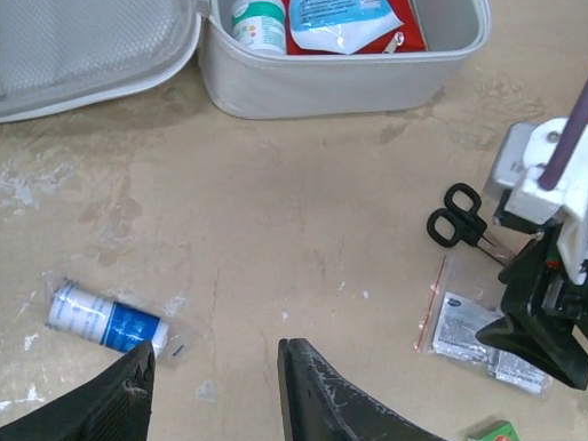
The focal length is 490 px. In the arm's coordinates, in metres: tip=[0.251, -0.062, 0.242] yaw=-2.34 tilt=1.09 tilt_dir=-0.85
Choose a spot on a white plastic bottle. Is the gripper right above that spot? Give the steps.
White plastic bottle: pixel (256, 16)
Where the gripper would land: (190, 376)
Error right in the picture ≈ 0.039 m
Error up in the picture ≈ 0.276 m
Picture right, in the arm's axes = (cos(yaw), sin(yaw)) = (cos(-2.34), sin(-2.34)) = (-0.696, -0.718)
Picture up, in the arm's axes = (-sin(yaw), cos(yaw)) = (0.718, -0.696)
Move = error right · picture right + error up · picture up = 0.039 · (-0.696, -0.718) + 0.276 · (0.718, -0.696) = (0.171, -0.220) m
Goal = tip + move = (0.251, -0.062) + (0.171, -0.220) = (0.422, -0.282) m
Length of the move = √(0.171² + (-0.220)²) = 0.279 m
Lined up (within 0.02 m)? 0.279 ≥ 0.02, so no
